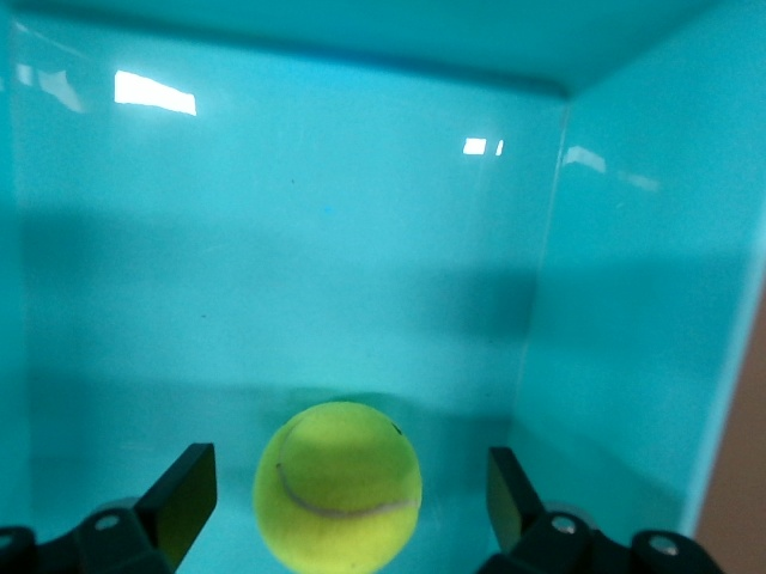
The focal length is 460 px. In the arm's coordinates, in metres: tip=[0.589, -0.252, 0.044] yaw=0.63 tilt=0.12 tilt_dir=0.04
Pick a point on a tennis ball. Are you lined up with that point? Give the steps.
Tennis ball: at (338, 484)
Spot straight below the gripper: (355, 457)
Offset right in the image ≈ -0.006 m
Offset up in the image ≈ -0.005 m
Image right, in the arm's axes = (cos(yaw), sin(yaw)) = (cos(0.63), sin(0.63)) = (0.808, 0.589)
Image up, in the arm's axes = (-sin(yaw), cos(yaw)) = (-0.589, 0.808)
Move = offset right · image right + offset up · image up = -0.006 · (0.808, 0.589) + (-0.005) · (-0.589, 0.808) = (-0.002, -0.008) m
Goal = tip + move = (0.589, -0.252) + (-0.002, -0.008) = (0.587, -0.260) m
Length of the move = √((-0.002)² + (-0.008)²) = 0.008 m
Lined up (within 0.02 m)? 0.008 < 0.02, so yes
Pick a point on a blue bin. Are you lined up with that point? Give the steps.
Blue bin: at (622, 300)
Spot straight below the gripper: (355, 457)
Offset right in the image ≈ 0.093 m
Offset up in the image ≈ 0.055 m
Image right, in the arm's axes = (cos(yaw), sin(yaw)) = (cos(0.63), sin(0.63)) = (0.808, 0.589)
Image up, in the arm's axes = (-sin(yaw), cos(yaw)) = (-0.589, 0.808)
Move = offset right · image right + offset up · image up = 0.093 · (0.808, 0.589) + 0.055 · (-0.589, 0.808) = (0.043, 0.099) m
Goal = tip + move = (0.589, -0.252) + (0.043, 0.099) = (0.632, -0.153) m
Length of the move = √(0.043² + 0.099²) = 0.108 m
Lined up (within 0.02 m)? 0.108 ≥ 0.02, so no
